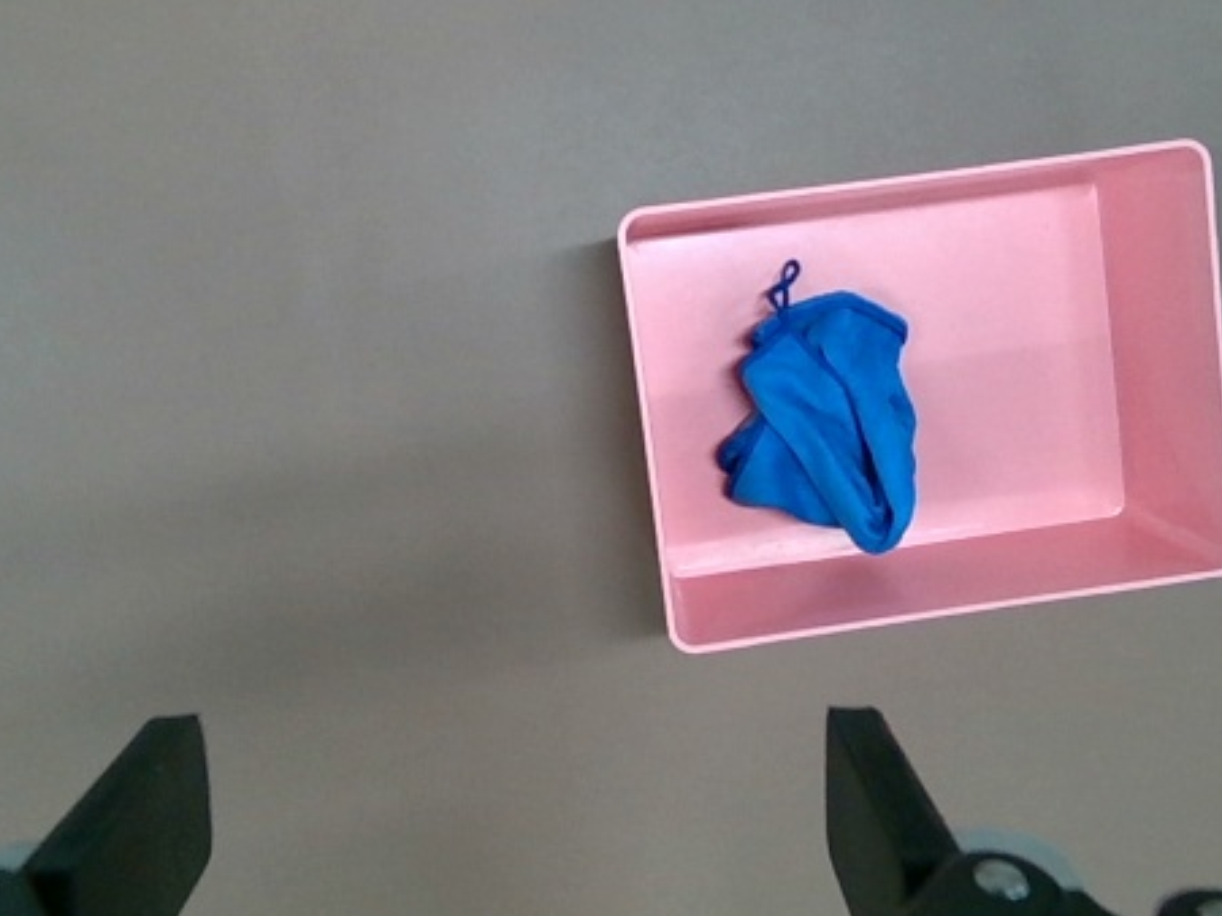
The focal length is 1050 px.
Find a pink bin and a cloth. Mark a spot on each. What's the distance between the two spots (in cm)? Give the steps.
Pink bin: pixel (1052, 283), depth ≈ 65.1 cm
Cloth: pixel (825, 451), depth ≈ 60.9 cm
Offset in the image plane ≈ 18.2 cm
Depth offset = 65.1 - 60.9 = 4.2 cm
Total distance = √(offset in the image plane² + depth offset²) = √(18.2² + 4.2²) = 18.7 cm
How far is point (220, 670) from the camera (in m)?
0.657
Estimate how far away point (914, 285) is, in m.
0.649
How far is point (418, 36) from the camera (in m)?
0.630
